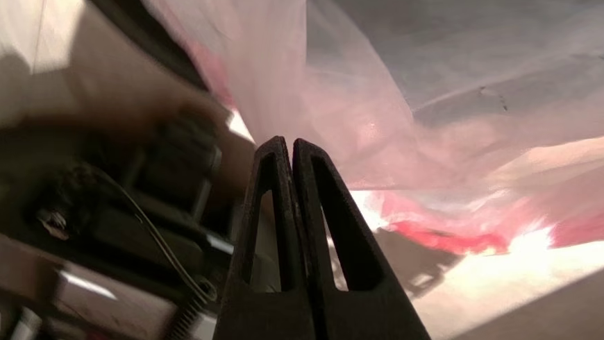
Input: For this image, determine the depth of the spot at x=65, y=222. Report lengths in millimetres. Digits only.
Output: 335
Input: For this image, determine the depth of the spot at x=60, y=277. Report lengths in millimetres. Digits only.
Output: 338
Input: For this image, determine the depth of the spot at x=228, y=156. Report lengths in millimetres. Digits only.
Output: 574
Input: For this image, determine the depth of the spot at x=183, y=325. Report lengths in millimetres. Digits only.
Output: 363
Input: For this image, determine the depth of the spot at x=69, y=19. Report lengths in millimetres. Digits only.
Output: 454
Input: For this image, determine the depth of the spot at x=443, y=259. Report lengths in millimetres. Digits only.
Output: 685
